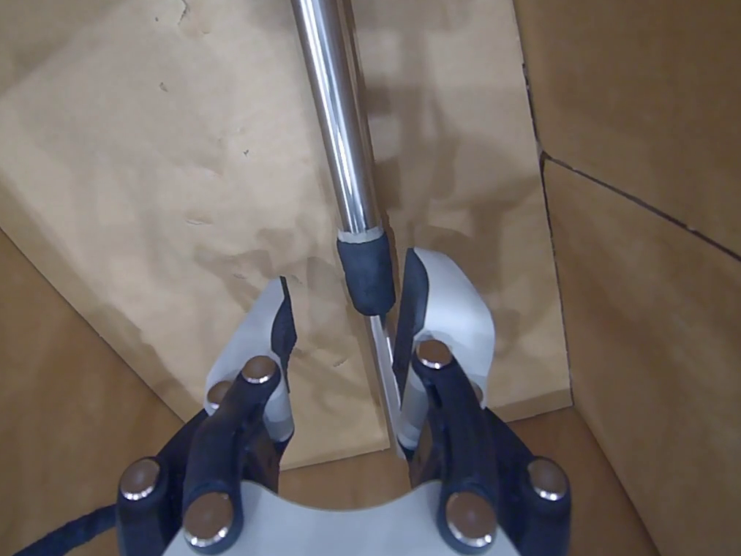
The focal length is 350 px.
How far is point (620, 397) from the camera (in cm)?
13.2
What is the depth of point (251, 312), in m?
0.11
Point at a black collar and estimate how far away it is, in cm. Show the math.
Location: (365, 279)
Edges: (344, 277), (392, 270)
Apparent size = sqrt((392 - 344)**2 + (277 - 270)**2) = 49 px
Actual size ~ 1.9 cm
Distance from the camera = focal length * actual size / apparent size = 350 * 1.9 / 49 = 13.6 cm
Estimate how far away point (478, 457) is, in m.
0.06
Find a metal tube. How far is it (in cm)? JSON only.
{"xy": [333, 89], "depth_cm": 10.9}
